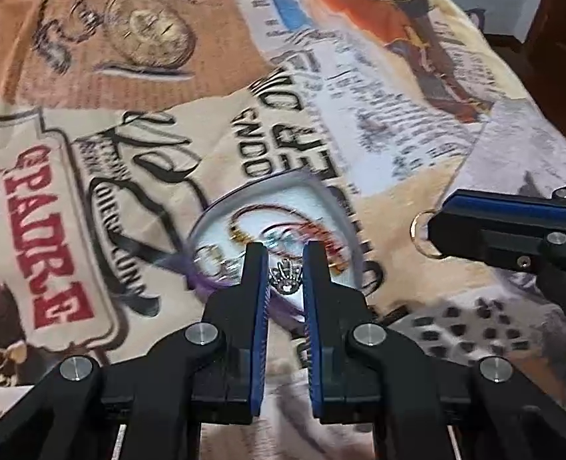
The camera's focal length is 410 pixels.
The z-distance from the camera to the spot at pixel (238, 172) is 29.3 cm.
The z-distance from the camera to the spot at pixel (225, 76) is 48.4 cm.
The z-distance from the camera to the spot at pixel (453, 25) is 60.0 cm.
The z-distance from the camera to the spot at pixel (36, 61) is 37.1 cm.
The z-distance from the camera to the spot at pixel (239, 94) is 42.6 cm.
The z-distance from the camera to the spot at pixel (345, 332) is 8.9 cm.
